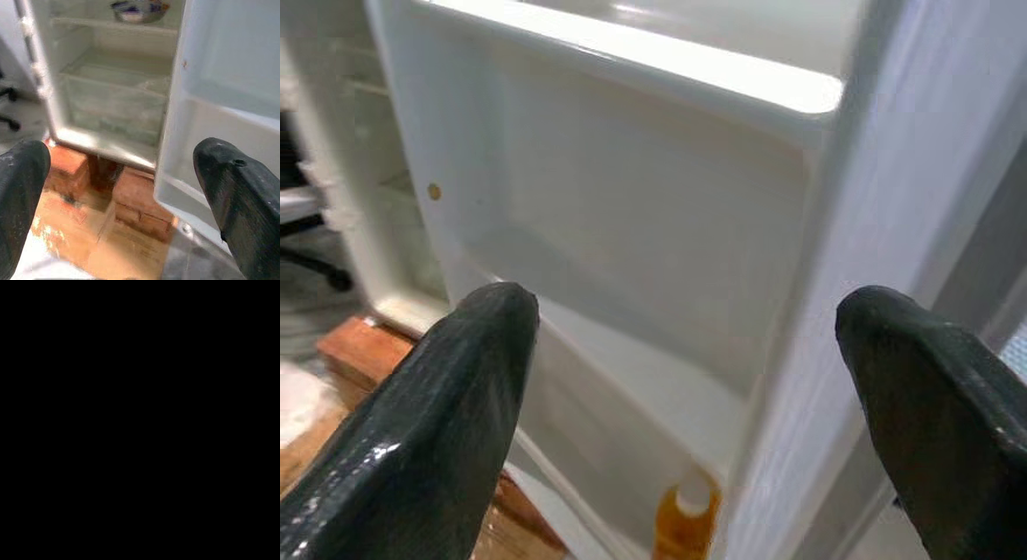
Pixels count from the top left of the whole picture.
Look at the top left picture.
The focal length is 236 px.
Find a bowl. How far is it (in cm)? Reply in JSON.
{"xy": [139, 8], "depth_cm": 59.4}
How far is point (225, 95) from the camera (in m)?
0.405
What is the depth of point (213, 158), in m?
0.086
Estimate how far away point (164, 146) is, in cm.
51.0
